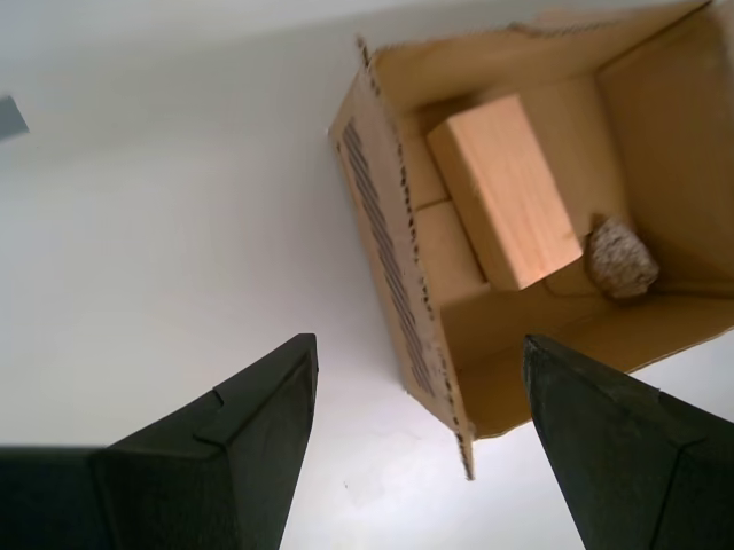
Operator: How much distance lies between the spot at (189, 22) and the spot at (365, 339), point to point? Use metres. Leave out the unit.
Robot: 0.245
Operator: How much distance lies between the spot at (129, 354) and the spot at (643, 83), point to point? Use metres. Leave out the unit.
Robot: 0.407
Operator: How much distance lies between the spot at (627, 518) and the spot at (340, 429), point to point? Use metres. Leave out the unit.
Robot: 0.272
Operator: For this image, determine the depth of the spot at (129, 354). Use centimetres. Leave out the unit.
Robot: 28.7
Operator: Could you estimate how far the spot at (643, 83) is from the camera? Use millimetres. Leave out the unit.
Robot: 327
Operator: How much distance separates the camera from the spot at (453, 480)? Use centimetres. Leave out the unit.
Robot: 34.5
